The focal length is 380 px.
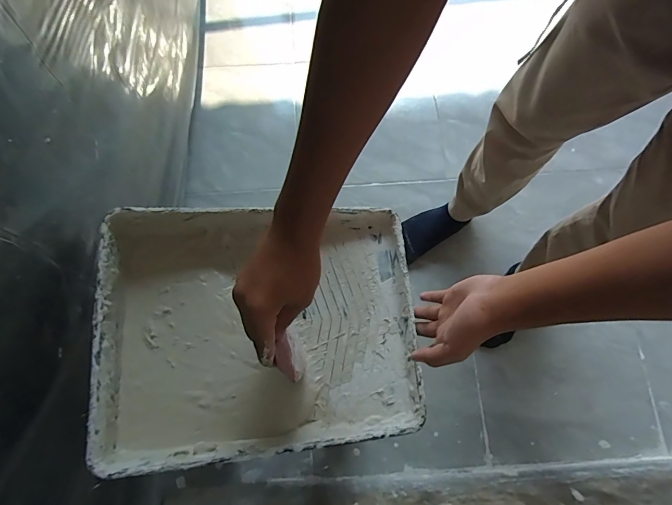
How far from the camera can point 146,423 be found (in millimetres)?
421

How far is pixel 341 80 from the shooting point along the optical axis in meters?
0.29

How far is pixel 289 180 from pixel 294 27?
97.8 centimetres

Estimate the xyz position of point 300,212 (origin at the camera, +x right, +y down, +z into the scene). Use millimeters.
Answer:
(-31, -35, 336)

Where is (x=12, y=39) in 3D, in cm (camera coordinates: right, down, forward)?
(-24.7, -16.2, 28.8)

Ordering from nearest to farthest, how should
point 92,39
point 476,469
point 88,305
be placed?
point 92,39 → point 88,305 → point 476,469

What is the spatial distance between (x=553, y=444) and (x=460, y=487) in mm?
263

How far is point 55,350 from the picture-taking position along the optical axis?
1.318 feet

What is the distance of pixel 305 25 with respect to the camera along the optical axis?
1.11 m

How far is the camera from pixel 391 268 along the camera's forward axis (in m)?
0.50

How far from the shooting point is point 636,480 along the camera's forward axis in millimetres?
722

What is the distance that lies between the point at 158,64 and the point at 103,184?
1.059ft

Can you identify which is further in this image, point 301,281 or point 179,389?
point 179,389

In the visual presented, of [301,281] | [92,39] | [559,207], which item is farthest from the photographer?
[559,207]

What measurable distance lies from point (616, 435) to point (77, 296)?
42.70 inches

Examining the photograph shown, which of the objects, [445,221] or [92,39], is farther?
[445,221]

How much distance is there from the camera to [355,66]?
0.28m

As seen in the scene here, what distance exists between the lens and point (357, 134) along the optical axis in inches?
12.19

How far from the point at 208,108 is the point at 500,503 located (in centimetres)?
112.0

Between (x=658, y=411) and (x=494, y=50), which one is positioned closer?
(x=658, y=411)

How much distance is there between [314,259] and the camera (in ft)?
1.13

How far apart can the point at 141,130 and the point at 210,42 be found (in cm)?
64.0

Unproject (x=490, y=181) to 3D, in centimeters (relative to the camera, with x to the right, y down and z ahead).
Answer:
(29.5, -13.5, 72.2)
